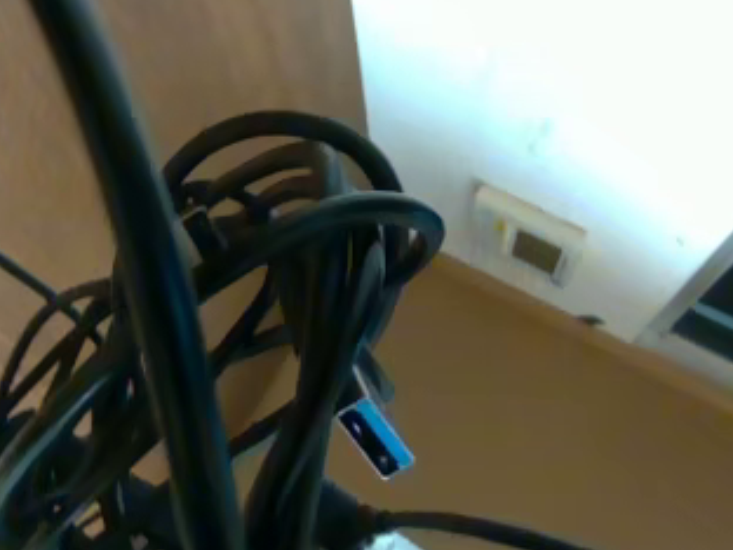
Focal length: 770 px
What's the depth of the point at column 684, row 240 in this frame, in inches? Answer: 28.6 inches
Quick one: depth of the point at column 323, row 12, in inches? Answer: 24.9 inches
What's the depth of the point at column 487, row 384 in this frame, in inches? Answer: 38.9 inches
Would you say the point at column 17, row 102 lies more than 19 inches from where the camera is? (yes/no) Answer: No
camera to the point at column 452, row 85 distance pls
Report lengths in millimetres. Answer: 706 millimetres
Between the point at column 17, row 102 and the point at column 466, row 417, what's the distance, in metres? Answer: 0.718 metres
